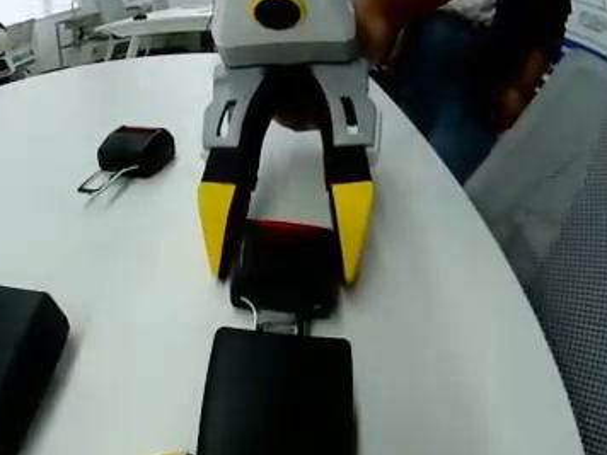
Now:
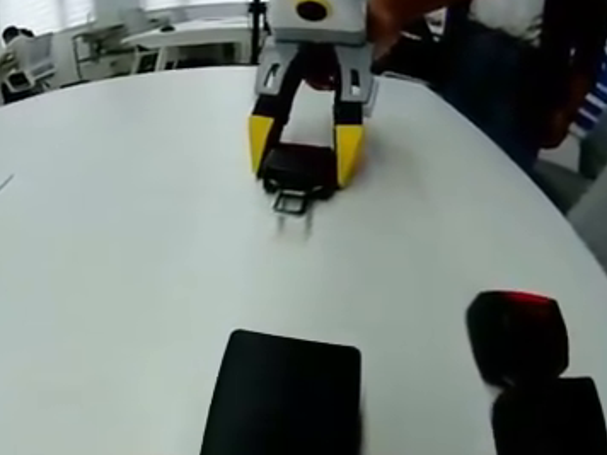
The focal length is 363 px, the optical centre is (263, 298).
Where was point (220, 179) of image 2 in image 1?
[82, 162]
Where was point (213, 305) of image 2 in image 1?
[22, 266]
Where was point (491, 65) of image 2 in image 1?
[443, 49]
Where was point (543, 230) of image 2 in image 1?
[412, 197]
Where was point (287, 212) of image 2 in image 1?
[114, 186]
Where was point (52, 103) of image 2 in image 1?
[1, 95]
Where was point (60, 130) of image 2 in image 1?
out of view
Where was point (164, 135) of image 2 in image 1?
[64, 125]
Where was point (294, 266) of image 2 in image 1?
[94, 233]
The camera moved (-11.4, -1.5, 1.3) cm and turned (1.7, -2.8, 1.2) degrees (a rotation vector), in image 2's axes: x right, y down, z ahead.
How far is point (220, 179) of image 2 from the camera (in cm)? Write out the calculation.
Same point in image 1: (82, 162)
Lens distortion: too large to triangulate
Depth ≈ 27.0 cm
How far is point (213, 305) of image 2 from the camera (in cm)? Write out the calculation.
Same point in image 1: (22, 266)
Lens distortion: too large to triangulate
Depth ≈ 18.1 cm
